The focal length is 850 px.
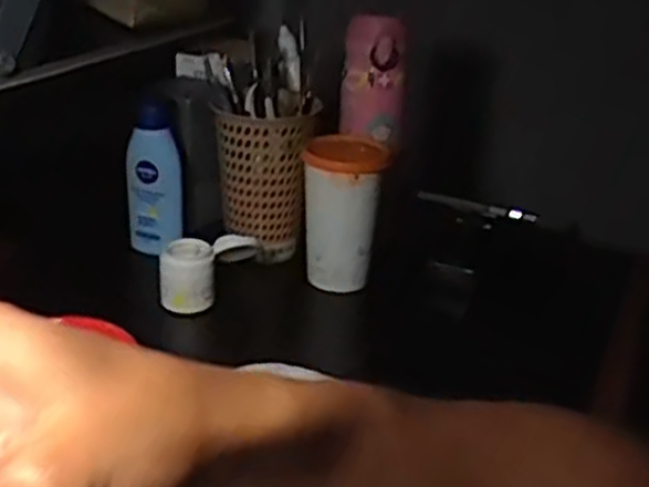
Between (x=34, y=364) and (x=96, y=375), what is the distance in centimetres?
1.7

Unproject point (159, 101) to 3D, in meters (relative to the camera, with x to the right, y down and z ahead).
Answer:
(-0.148, -0.128, 0.768)

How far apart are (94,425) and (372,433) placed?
100 millimetres

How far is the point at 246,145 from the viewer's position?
0.741 meters

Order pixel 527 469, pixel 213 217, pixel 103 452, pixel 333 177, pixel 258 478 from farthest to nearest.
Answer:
pixel 213 217, pixel 333 177, pixel 527 469, pixel 258 478, pixel 103 452

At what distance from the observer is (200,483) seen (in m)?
0.255

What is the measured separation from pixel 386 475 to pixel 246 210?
1.655 ft

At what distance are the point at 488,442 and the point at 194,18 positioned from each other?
63.5 centimetres

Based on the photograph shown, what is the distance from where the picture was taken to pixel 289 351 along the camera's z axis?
2.832 ft

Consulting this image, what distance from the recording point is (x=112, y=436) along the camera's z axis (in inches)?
9.18

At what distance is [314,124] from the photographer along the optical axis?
74.7cm

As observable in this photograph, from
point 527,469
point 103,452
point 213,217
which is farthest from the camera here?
point 213,217

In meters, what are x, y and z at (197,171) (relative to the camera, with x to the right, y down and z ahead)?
(-0.124, -0.070, 0.829)

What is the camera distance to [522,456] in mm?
321

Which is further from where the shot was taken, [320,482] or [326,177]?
[326,177]

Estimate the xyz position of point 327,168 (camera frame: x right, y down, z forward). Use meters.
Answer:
(0.003, -0.062, 0.702)

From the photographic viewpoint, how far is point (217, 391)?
26.2 cm

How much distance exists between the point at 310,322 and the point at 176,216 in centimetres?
16.6

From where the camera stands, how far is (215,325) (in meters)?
0.880

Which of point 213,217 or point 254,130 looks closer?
point 254,130

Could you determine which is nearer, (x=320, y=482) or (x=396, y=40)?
(x=320, y=482)

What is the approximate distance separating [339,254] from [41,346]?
491mm

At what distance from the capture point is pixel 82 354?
25.4cm
